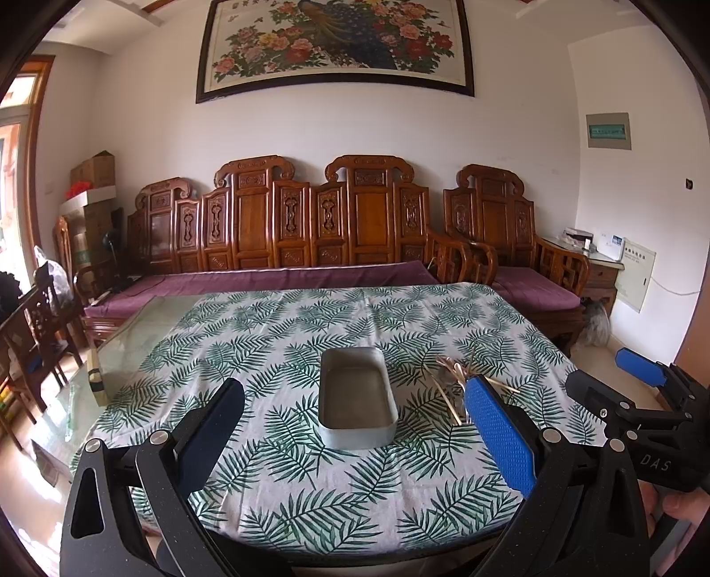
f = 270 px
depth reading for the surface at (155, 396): 0.449 m
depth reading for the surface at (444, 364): 0.578 m
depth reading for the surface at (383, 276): 1.395 m
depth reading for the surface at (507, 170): 1.496 m
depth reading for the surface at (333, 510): 0.289 m
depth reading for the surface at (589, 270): 1.068 m
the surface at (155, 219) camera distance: 1.468 m
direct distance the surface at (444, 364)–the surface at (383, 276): 0.862 m
